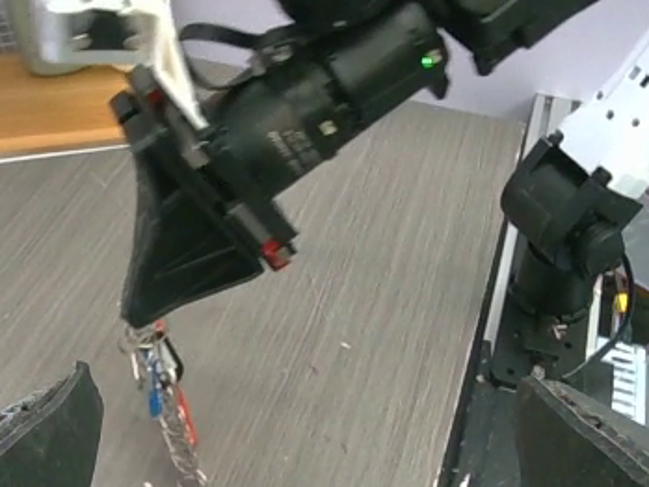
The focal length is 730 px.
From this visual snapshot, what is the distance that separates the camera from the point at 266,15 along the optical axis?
85.6 cm

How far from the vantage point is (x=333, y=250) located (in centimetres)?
65.6

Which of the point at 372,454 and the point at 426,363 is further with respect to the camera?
the point at 426,363

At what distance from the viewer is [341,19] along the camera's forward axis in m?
0.305

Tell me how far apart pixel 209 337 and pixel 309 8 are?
1.118 feet

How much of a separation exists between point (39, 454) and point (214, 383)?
0.445m

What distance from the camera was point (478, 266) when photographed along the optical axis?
2.115 feet

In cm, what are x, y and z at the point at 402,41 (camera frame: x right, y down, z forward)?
(3.4, -8.7, 32.6)

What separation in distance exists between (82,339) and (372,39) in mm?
371

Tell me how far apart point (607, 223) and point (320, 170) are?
0.311 metres

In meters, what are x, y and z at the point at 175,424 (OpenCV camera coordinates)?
(-0.089, 0.109, 0.429)

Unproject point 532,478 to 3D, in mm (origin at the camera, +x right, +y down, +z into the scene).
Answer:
(39, 44, 135)

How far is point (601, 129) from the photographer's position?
19.51 inches

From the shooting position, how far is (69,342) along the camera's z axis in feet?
1.888

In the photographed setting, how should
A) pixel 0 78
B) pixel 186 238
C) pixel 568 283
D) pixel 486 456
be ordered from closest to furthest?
pixel 186 238, pixel 486 456, pixel 568 283, pixel 0 78

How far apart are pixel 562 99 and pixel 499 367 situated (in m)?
0.396

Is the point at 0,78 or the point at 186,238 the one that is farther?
the point at 0,78

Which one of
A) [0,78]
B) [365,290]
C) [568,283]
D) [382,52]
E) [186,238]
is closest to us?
[382,52]

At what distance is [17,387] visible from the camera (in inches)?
21.42

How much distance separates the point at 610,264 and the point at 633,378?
0.336 ft

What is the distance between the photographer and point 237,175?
319 millimetres

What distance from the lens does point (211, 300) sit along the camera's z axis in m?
0.611

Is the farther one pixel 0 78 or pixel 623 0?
pixel 0 78
